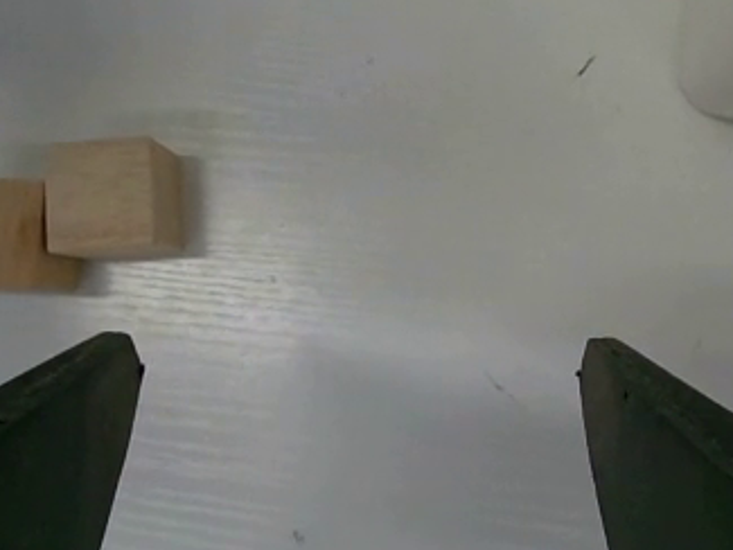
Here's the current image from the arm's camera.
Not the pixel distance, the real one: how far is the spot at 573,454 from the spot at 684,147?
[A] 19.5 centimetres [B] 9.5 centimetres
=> [B]
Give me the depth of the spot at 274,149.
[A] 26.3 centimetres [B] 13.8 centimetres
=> [A]
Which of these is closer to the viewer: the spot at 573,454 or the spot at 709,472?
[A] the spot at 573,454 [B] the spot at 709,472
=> [B]
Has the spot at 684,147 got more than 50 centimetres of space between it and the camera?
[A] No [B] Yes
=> [A]
